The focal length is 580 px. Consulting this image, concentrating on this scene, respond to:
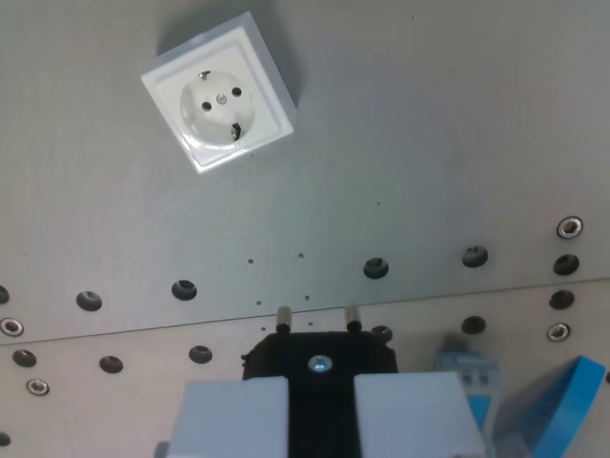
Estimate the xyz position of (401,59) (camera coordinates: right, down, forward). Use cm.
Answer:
(5.7, -10.8, 34.6)

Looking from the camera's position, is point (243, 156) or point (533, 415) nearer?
point (243, 156)

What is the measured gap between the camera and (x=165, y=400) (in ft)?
1.544

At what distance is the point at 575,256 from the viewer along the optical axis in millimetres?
414

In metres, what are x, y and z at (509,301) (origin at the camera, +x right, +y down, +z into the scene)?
(0.150, 0.044, 0.431)

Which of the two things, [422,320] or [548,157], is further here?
[422,320]

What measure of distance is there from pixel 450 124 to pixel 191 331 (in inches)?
9.38

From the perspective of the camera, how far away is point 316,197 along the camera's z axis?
1.271 feet

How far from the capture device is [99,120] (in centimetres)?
36.0

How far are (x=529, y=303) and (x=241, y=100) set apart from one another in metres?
0.262

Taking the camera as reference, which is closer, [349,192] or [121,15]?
[121,15]

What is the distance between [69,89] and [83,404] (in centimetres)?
25.5

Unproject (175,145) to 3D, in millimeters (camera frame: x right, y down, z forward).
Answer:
(-83, -61, 368)

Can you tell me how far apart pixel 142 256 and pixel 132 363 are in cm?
9.8

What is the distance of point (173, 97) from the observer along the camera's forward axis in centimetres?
30.2

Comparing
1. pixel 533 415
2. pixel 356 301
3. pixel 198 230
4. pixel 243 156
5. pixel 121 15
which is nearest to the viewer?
pixel 121 15

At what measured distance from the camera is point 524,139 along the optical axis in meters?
0.372

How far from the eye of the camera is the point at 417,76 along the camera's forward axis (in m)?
0.351

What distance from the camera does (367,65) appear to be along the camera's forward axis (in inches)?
13.68

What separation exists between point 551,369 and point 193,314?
0.285 meters

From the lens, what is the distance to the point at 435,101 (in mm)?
359

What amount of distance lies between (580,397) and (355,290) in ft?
0.662

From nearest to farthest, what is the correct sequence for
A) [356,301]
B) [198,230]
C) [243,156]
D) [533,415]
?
1. [243,156]
2. [198,230]
3. [356,301]
4. [533,415]
